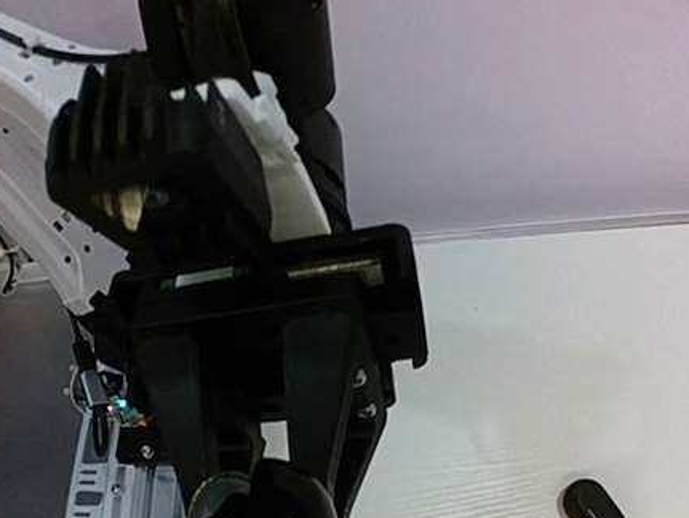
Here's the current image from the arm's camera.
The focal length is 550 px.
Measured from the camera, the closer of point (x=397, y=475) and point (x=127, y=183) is point (x=127, y=183).
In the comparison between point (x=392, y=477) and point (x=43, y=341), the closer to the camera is point (x=392, y=477).
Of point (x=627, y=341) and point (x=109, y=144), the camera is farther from point (x=627, y=341).
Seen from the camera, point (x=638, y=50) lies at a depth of 0.530 m.
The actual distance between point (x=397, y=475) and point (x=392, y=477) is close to 0.004 m.
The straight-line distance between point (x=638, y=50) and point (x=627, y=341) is 0.327 m.
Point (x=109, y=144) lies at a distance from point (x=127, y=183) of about 0.009 m.
